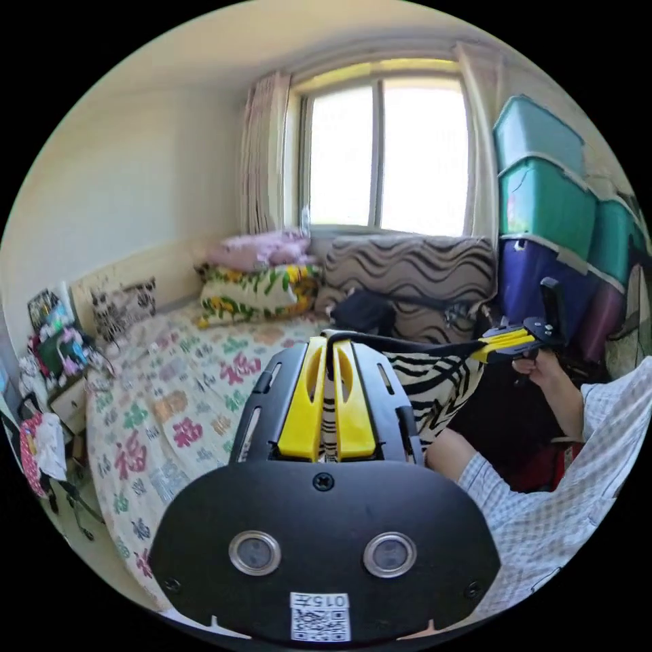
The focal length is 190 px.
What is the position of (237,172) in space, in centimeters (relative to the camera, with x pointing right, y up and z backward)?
(-119.7, 203.2, -176.0)

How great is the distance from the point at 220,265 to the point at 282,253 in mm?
748

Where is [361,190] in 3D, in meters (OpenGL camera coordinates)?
(0.300, 1.354, -1.529)

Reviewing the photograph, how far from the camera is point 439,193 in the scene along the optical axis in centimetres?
119.4

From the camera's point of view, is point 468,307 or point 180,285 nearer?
point 468,307

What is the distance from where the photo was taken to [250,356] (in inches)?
45.10

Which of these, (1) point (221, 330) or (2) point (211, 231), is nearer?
(1) point (221, 330)

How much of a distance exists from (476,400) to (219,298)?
6.417 feet

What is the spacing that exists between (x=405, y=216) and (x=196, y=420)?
209.1 centimetres

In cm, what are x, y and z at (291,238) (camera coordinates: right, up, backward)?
(-34.5, 82.0, -155.8)

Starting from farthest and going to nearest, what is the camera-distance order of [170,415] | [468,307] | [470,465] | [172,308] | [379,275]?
[172,308] > [379,275] > [468,307] > [170,415] > [470,465]

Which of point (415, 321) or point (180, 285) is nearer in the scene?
point (415, 321)

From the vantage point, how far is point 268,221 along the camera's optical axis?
1.83m

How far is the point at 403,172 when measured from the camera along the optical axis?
1258 millimetres

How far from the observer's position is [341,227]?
5.696 feet

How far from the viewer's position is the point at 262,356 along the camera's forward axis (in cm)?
114.8

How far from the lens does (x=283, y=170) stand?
5.050 ft

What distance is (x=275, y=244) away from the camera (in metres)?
1.44

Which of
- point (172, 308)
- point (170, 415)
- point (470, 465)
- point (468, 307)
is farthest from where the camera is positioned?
point (172, 308)

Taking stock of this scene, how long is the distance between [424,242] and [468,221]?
560mm

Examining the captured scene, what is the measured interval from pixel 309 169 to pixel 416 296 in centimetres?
182.8

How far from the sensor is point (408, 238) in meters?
1.17

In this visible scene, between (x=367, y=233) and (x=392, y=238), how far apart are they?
47.0 cm
